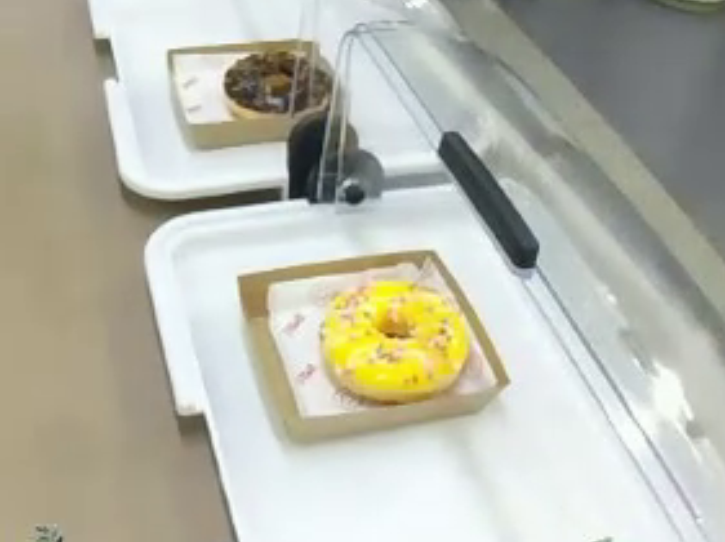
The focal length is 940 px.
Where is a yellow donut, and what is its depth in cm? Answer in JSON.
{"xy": [390, 339], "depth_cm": 57.2}
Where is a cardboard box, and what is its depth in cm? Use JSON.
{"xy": [212, 127], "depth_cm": 75.8}
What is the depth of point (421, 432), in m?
0.556
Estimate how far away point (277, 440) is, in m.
0.550
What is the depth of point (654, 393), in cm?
34.4
